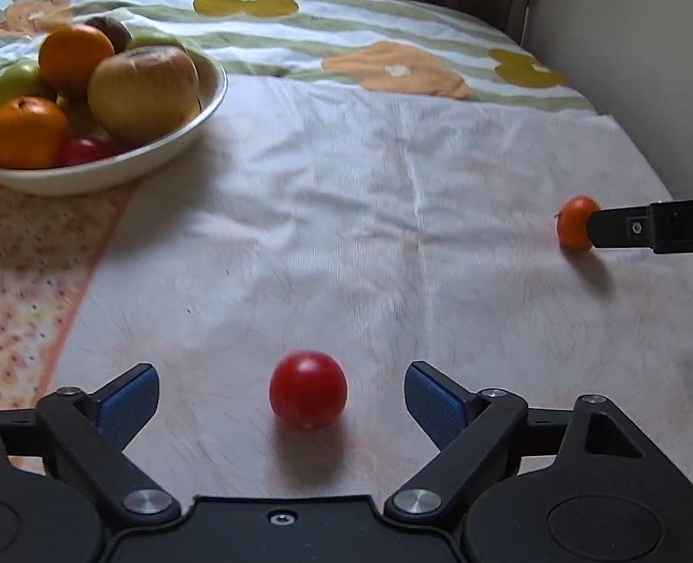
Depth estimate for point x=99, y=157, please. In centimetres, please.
I'd estimate 23.7cm.
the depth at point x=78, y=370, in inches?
Point x=78, y=370 sits about 7.1in away.
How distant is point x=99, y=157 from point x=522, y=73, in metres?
My estimate is 1.009m.
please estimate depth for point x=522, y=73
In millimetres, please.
Maybe 952mm.
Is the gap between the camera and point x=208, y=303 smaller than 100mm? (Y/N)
N.
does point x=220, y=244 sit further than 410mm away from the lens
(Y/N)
N.
